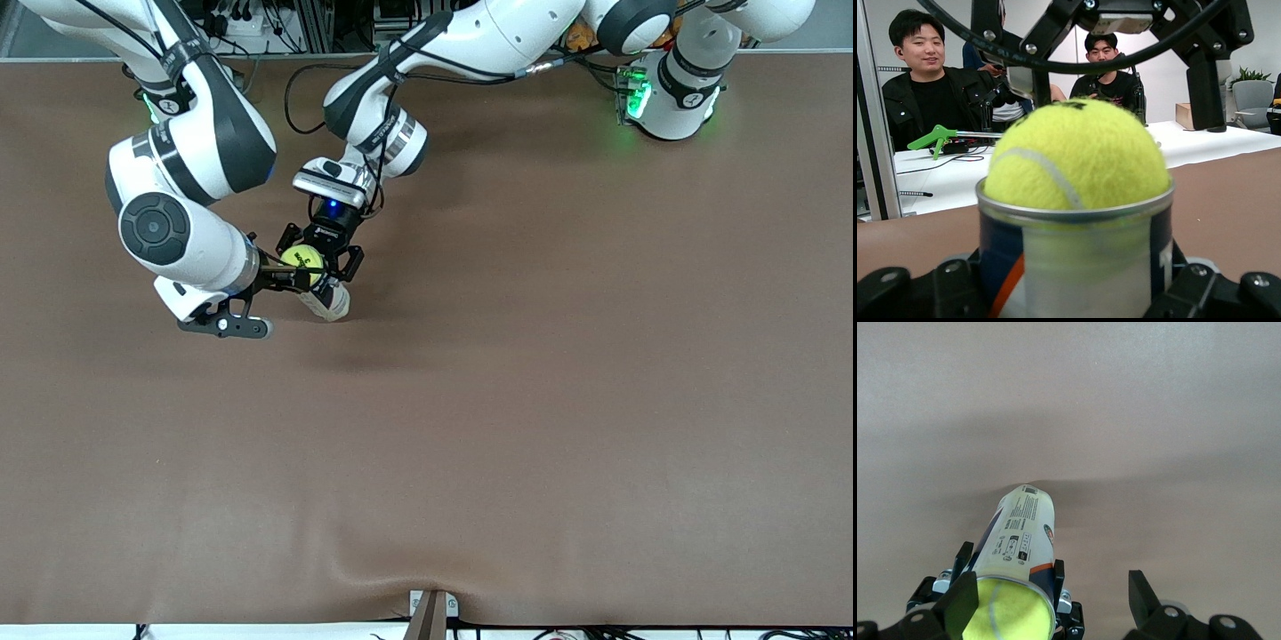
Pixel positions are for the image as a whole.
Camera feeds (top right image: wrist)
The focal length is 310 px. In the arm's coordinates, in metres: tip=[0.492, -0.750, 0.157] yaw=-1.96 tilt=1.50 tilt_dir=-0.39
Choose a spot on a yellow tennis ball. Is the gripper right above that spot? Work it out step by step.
Yellow tennis ball: at (1078, 152)
Where the gripper would land: (1084, 247)
Offset right in the picture: about 0.006 m
Offset up in the picture: about -0.067 m (measured in the arm's xy plane; from this camera angle, the point appears above the landing spot)
Picture right, in the arm's axes = (cos(yaw), sin(yaw)) = (cos(-1.96), sin(-1.96)) = (-0.379, -0.925)
Picture up, in the arm's axes = (-sin(yaw), cos(yaw)) = (0.925, -0.379)
Move = offset right * picture right + offset up * picture up = 0.006 * (-0.379, -0.925) + (-0.067) * (0.925, -0.379) = (-0.064, 0.020) m
New position = tip + move = (0.492, -0.750) + (-0.064, 0.020) = (0.428, -0.730) m
Distance to move = sqrt((-0.064)^2 + 0.020^2) = 0.067 m
Lined up (within 0.02 m)? 0.067 >= 0.02, so no
